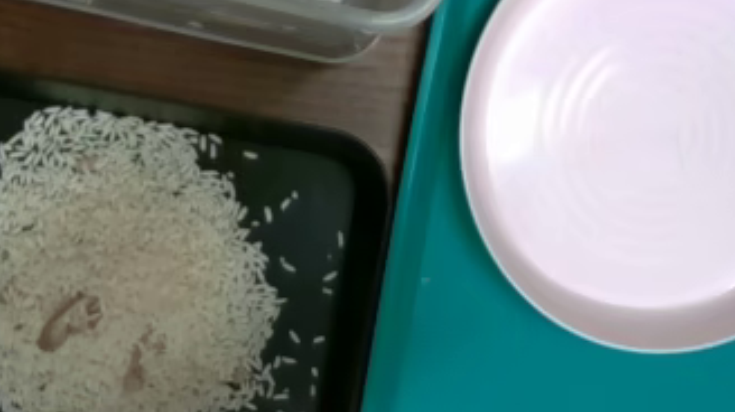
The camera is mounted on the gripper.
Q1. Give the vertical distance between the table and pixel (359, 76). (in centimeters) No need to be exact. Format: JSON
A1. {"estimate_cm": 0}

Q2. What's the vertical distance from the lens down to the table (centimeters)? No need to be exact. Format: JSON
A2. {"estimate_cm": 31}

